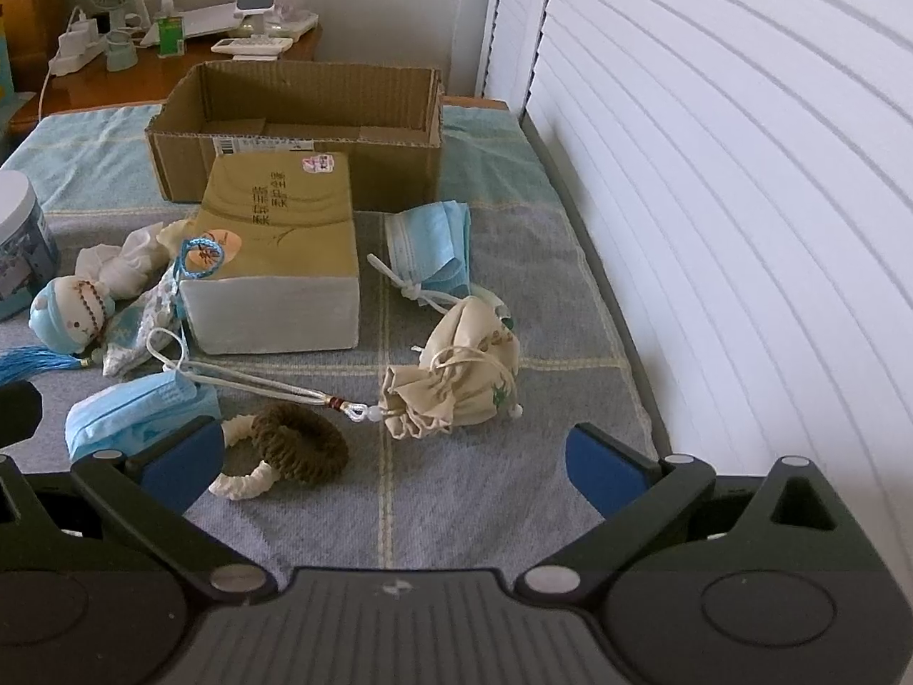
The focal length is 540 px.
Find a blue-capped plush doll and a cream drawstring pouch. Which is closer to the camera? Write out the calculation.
Blue-capped plush doll: pixel (68, 311), depth ≈ 26.9 cm
Cream drawstring pouch: pixel (457, 378), depth ≈ 23.9 cm
Compare the depths: 23.9 < 26.9
Answer: cream drawstring pouch
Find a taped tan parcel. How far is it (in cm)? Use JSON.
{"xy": [279, 255], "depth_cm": 27.5}
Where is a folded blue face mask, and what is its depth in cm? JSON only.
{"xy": [138, 410], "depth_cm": 22.9}
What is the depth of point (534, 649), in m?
0.04
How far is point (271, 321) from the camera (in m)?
0.28
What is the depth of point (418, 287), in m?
0.31
